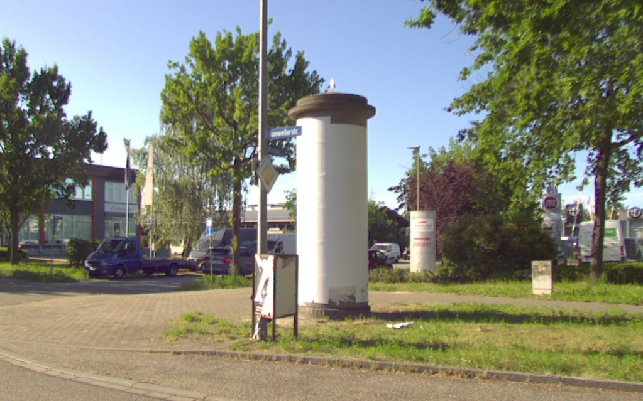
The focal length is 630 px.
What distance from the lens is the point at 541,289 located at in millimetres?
16412

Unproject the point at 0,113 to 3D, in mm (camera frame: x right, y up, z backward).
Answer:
(-16637, 4468, -30528)

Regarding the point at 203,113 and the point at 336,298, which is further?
the point at 203,113

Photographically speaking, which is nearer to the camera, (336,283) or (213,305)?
(336,283)

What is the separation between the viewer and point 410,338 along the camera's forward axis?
9.66m

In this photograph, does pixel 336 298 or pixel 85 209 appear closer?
pixel 336 298

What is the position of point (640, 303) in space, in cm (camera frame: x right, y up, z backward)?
(683, -222, -1510)

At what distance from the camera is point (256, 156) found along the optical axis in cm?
2493

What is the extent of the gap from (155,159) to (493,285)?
3160 centimetres

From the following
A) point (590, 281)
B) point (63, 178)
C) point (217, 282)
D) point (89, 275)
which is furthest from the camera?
point (63, 178)

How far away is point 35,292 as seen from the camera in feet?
70.4

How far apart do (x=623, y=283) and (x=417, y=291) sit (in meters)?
5.23

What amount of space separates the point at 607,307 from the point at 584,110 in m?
5.90

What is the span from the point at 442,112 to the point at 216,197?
2834 cm

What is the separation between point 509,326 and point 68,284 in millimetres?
21666

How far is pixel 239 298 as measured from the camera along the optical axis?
17787 mm

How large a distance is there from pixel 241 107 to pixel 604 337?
547 inches

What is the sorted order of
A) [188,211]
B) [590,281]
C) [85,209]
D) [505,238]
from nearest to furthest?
[590,281], [505,238], [188,211], [85,209]

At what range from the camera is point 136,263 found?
30.6 meters

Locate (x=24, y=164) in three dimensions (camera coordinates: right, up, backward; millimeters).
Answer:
(-15179, 1883, -30257)

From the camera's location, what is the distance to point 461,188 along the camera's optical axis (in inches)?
1343

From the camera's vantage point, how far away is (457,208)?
34.2 meters

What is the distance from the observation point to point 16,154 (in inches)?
1175
